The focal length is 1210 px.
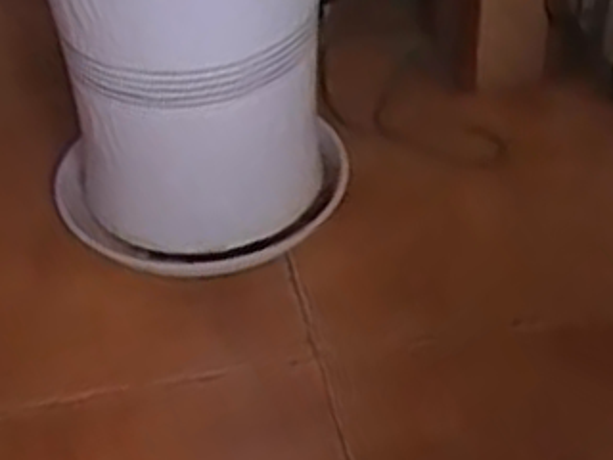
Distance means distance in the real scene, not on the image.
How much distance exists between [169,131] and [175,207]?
0.398 feet

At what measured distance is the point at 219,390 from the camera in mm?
1321

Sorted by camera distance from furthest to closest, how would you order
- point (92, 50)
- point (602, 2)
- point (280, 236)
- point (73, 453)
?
point (602, 2) → point (280, 236) → point (92, 50) → point (73, 453)

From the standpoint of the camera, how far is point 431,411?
1324mm

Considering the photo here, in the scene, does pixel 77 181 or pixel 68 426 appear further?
pixel 77 181

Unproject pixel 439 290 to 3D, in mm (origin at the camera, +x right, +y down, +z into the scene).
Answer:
(159, 71, 1453)

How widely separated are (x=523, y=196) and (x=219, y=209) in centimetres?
42.8

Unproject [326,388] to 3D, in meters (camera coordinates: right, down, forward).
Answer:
(0.022, 0.174, 1.344)

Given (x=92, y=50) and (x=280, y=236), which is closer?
(x=92, y=50)

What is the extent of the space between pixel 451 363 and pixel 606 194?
397 mm

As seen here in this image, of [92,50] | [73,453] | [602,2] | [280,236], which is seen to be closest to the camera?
[73,453]

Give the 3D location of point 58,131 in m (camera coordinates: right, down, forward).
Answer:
(-0.334, -0.132, 1.608)

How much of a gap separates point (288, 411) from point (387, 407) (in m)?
0.109

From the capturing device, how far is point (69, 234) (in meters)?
1.504

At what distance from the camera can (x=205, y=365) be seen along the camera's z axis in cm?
135.7

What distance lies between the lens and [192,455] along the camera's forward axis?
4.094 ft

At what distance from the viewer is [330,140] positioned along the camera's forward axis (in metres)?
1.608

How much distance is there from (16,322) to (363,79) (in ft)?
2.125

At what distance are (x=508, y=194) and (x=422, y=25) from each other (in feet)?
1.202

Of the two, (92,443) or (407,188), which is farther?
(407,188)

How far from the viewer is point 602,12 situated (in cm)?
173.5

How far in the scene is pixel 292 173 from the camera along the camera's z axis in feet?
5.002

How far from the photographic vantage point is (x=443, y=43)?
176.8 cm
